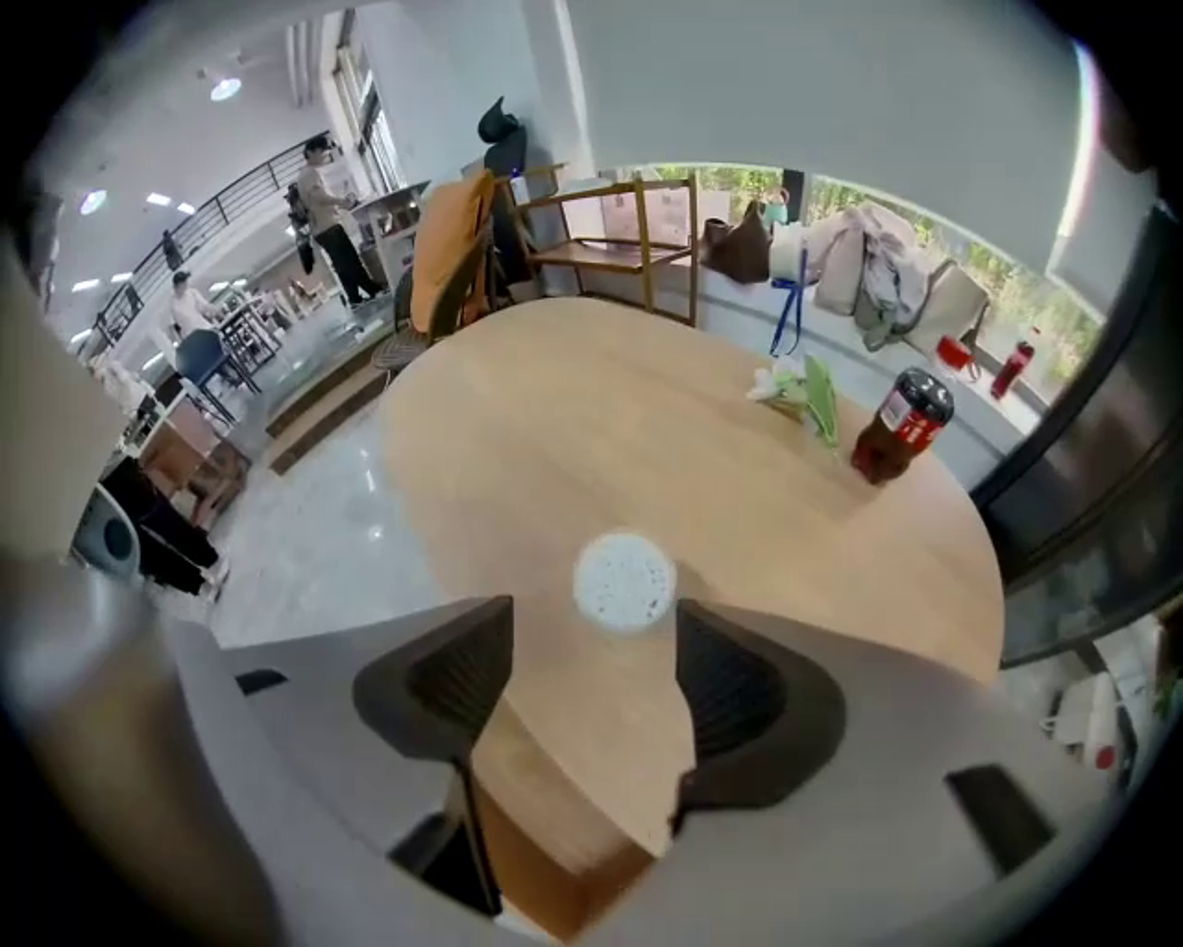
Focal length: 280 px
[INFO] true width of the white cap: 6 cm.
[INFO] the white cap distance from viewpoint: 16 cm.
